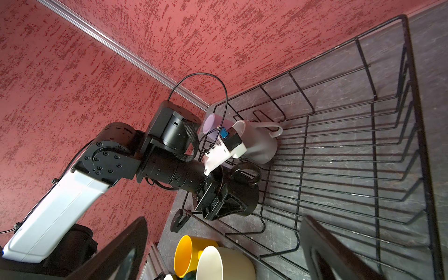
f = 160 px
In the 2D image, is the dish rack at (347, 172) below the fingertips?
no
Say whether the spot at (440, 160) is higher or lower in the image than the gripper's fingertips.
higher
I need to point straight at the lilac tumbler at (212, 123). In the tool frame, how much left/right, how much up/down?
left by 0.027 m, down by 0.069 m
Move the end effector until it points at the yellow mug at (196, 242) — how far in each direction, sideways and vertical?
left by 0.063 m, down by 0.307 m
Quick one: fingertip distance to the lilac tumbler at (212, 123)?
0.339 m
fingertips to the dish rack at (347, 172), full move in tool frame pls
right by 0.224 m, down by 0.090 m, forward by 0.164 m
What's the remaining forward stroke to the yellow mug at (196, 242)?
0.178 m
